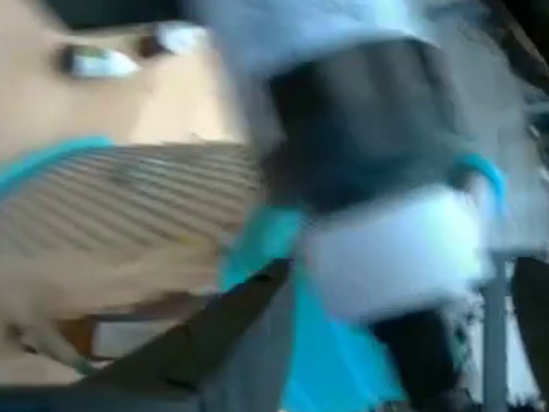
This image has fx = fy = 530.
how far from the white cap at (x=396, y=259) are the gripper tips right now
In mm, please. 36 millimetres.
